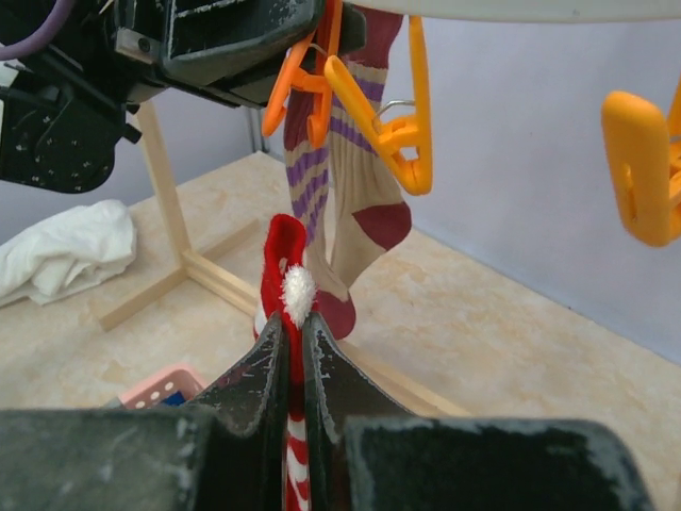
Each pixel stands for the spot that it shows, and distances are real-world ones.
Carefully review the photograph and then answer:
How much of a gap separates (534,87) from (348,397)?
1.794 ft

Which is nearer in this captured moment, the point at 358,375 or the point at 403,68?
the point at 358,375

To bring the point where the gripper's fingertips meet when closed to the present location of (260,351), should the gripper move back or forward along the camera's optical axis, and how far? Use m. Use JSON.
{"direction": "back", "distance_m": 0.042}

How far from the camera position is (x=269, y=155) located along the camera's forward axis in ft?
3.044

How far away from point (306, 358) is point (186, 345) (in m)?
0.480

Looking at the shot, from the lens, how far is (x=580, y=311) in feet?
1.993

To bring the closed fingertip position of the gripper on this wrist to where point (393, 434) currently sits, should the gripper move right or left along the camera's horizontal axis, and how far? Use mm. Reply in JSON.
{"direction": "right", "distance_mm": 17}

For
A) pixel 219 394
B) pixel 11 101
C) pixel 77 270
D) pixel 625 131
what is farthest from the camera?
pixel 77 270

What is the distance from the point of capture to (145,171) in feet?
2.701

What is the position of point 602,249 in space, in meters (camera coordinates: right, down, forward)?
(0.307, -0.007, 0.557)

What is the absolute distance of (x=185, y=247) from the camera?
0.612 meters

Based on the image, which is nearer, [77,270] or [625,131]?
[625,131]

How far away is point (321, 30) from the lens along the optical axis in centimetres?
17.4

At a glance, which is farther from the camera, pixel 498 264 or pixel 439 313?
pixel 498 264

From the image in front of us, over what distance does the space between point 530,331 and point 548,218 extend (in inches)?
5.61

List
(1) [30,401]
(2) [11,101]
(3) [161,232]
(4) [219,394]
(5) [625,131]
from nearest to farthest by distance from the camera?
(4) [219,394], (5) [625,131], (2) [11,101], (1) [30,401], (3) [161,232]

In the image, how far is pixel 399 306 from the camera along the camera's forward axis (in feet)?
1.965

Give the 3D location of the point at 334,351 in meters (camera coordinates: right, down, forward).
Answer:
(-0.002, 0.022, 0.108)

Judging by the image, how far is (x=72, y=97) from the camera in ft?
0.856

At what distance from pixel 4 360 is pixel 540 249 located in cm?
68.1

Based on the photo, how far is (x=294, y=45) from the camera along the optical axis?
0.178 m

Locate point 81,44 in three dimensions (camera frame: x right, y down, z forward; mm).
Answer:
(-152, -124, 259)

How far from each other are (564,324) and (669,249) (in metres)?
0.137

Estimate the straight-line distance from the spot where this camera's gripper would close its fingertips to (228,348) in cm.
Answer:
41.8

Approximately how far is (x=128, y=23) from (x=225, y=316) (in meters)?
0.419

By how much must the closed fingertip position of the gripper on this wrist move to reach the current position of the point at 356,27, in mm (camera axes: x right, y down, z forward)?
(20, -119, 50)

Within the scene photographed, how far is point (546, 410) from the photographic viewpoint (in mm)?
482
